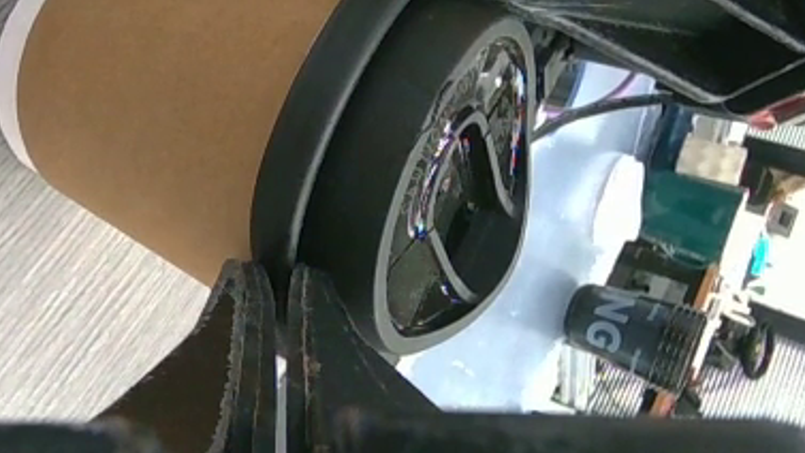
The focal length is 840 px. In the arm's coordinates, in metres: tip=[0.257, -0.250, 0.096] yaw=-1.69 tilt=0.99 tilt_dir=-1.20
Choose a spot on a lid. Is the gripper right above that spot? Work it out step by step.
Lid: pixel (430, 167)
Spot straight below the gripper: (174, 232)
Error right in the image ≈ 0.021 m
Error up in the image ≈ 0.018 m
Image right, in the arm's axes = (cos(yaw), sin(yaw)) = (cos(-1.69), sin(-1.69)) = (-0.119, -0.993)
Image up, in the arm's axes = (-sin(yaw), cos(yaw)) = (0.993, -0.119)
Move = error right × image right + error up × image up = 0.021 × (-0.119, -0.993) + 0.018 × (0.993, -0.119) = (0.015, -0.023) m
New position = tip + move = (0.257, -0.250) + (0.015, -0.023) = (0.272, -0.273) m
Length of the move = √(0.015² + (-0.023)²) = 0.027 m
Lined up (within 0.02 m)? 0.027 ≥ 0.02, so no
